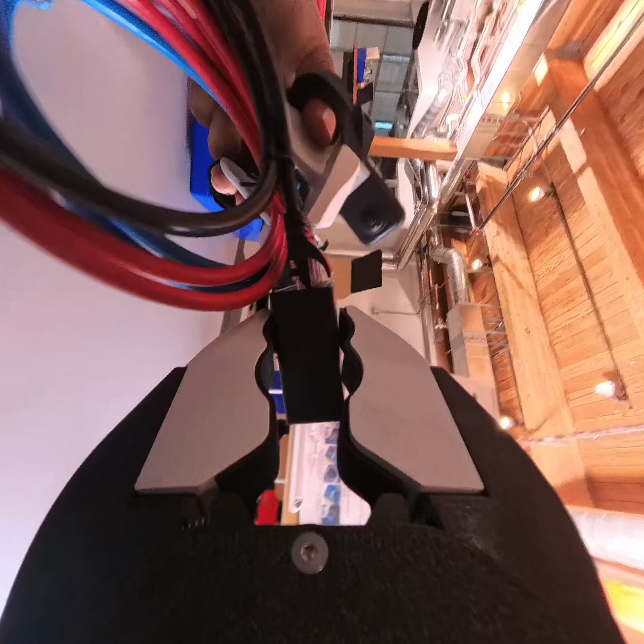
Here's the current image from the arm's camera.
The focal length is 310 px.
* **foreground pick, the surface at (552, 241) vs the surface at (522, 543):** The surface at (522, 543).
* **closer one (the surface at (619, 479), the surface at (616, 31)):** The surface at (619, 479).
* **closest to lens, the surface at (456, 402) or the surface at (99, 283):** The surface at (456, 402).
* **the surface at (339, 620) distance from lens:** 41 mm.
